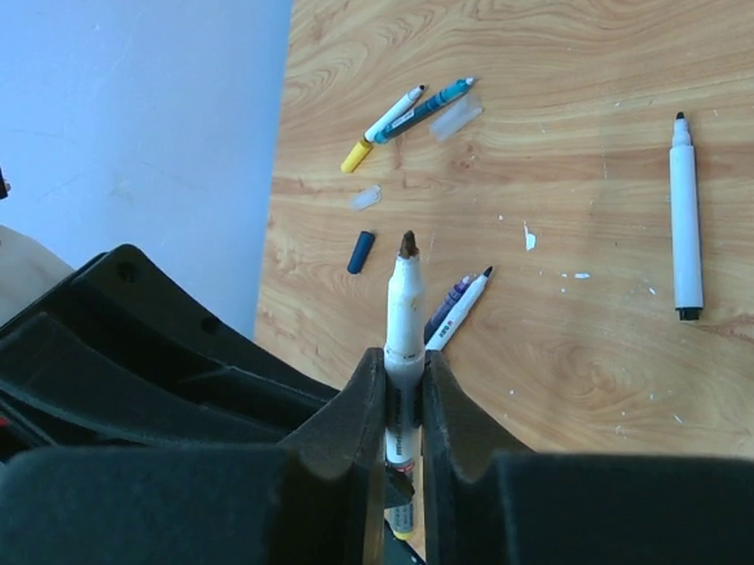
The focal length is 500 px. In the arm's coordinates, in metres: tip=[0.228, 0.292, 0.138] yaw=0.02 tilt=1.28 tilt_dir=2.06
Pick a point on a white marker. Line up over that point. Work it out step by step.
White marker: at (682, 154)
Going straight down, the gripper lands at: (641, 365)
Gap right in the picture ≈ 0.032 m
Gap up in the picture ≈ 0.084 m
Picture right, in the arm's axes = (cos(yaw), sin(yaw)) = (cos(0.02), sin(0.02)) = (1.000, 0.020)
Picture up, in the arm's axes = (-sin(yaw), cos(yaw)) = (-0.020, 1.000)
Move = gap right × picture right + gap up × picture up = 0.032 × (1.000, 0.020) + 0.084 × (-0.020, 1.000) = (0.030, 0.085) m
New position = tip + move = (0.228, 0.292) + (0.030, 0.085) = (0.258, 0.377) m
Distance to move = √(0.030² + 0.085²) = 0.090 m
Lined up before moving (within 0.02 m)? 0.090 ≥ 0.02, so no
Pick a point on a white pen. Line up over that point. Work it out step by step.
White pen: at (458, 313)
Going straight down, the gripper lands at: (641, 365)
Gap right in the picture ≈ -0.116 m
Gap up in the picture ≈ 0.033 m
Picture right, in the arm's axes = (cos(yaw), sin(yaw)) = (cos(0.02), sin(0.02)) = (1.000, 0.020)
Picture up, in the arm's axes = (-sin(yaw), cos(yaw)) = (-0.020, 1.000)
Move = gap right × picture right + gap up × picture up = -0.116 × (1.000, 0.020) + 0.033 × (-0.020, 1.000) = (-0.117, 0.031) m
New position = tip + move = (0.228, 0.292) + (-0.117, 0.031) = (0.111, 0.323) m
Distance to move = √((-0.117)² + 0.031²) = 0.121 m
Lined up before moving (within 0.02 m)? 0.121 ≥ 0.02, so no
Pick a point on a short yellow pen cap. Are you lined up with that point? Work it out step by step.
Short yellow pen cap: at (364, 148)
Going straight down, the gripper lands at: (641, 365)
Gap right in the picture ≈ -0.235 m
Gap up in the picture ≈ 0.190 m
Picture right, in the arm's axes = (cos(yaw), sin(yaw)) = (cos(0.02), sin(0.02)) = (1.000, 0.020)
Picture up, in the arm's axes = (-sin(yaw), cos(yaw)) = (-0.020, 1.000)
Move = gap right × picture right + gap up × picture up = -0.235 × (1.000, 0.020) + 0.190 × (-0.020, 1.000) = (-0.239, 0.185) m
New position = tip + move = (0.228, 0.292) + (-0.239, 0.185) = (-0.011, 0.477) m
Distance to move = √((-0.239)² + 0.185²) = 0.302 m
Lined up (within 0.02 m)? 0.302 ≥ 0.02, so no
